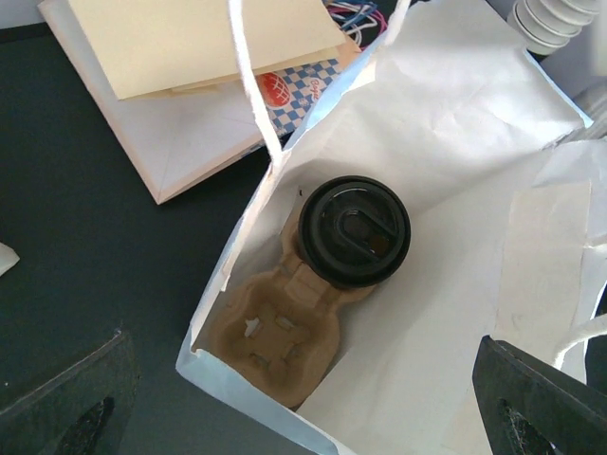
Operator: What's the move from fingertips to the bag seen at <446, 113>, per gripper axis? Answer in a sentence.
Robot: Expressed in the hand's own frame, the displacement to the bag seen at <446, 113> is 92 millimeters to the right, 35 millimeters up and 187 millimeters forward.
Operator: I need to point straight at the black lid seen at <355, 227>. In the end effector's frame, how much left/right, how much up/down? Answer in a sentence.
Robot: The alignment correction needed for the black lid seen at <355, 227> in the gripper's own frame is 36 millimeters to the right and 54 millimeters down.
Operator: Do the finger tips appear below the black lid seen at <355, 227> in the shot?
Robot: Yes.
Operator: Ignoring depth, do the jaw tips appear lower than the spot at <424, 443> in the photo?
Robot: No.
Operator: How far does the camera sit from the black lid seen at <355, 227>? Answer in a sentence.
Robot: The black lid seen at <355, 227> appears at a camera distance of 295 millimeters.
